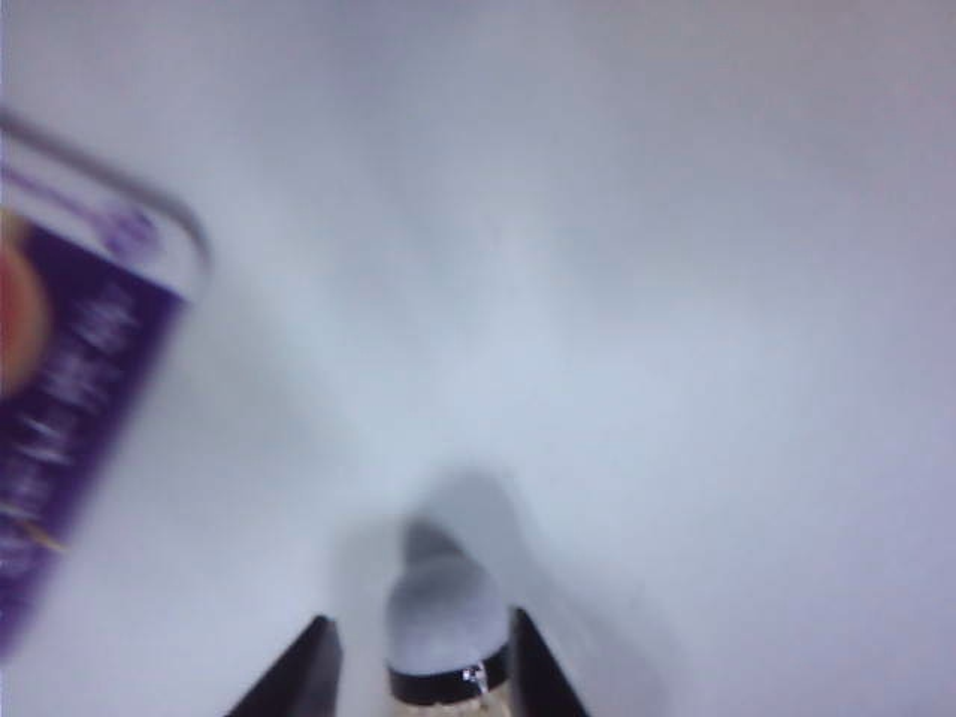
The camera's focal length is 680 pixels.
Question: How far does the purple packet sit from the gripper fingertips?
Answer: Around 101 mm

